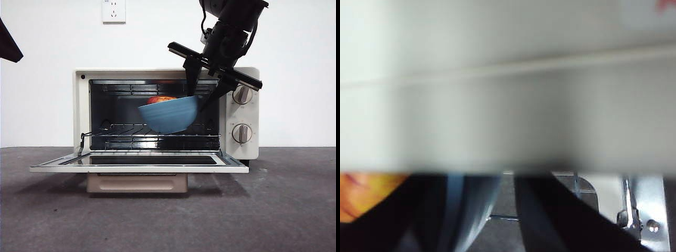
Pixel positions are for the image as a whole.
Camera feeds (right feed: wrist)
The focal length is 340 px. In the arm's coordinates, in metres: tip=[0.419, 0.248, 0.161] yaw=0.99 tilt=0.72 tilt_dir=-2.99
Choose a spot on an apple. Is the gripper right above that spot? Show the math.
Apple: pixel (345, 193)
Where the gripper would land: (481, 159)
Offset right in the image ≈ -0.040 m
Offset up in the image ≈ -0.012 m
Image right, in the arm's axes = (cos(yaw), sin(yaw)) = (cos(0.99), sin(0.99)) = (0.549, 0.836)
Image up, in the arm's axes = (-sin(yaw), cos(yaw)) = (-0.836, 0.549)
Move = offset right × image right + offset up × image up = -0.040 × (0.549, 0.836) + (-0.012) × (-0.836, 0.549) = (-0.012, -0.040) m
Target = tip + move = (0.419, 0.248) + (-0.012, -0.040) = (0.407, 0.208) m
Length of the move = √((-0.012)² + (-0.040)²) = 0.042 m
Lined up (within 0.02 m)? 0.042 ≥ 0.02, so no
